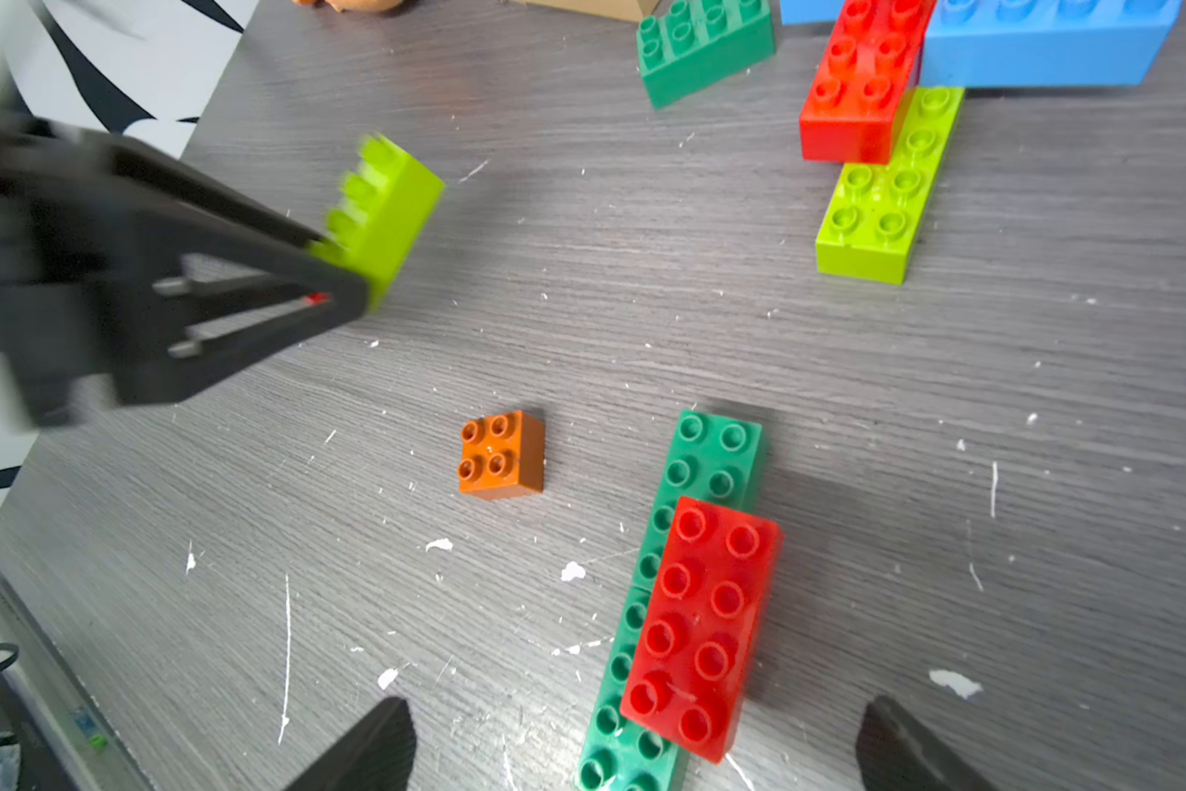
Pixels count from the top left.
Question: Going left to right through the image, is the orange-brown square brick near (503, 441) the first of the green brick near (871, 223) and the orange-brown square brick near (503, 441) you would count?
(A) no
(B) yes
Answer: (B)

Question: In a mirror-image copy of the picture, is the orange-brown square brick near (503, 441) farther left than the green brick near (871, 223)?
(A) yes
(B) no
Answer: (B)

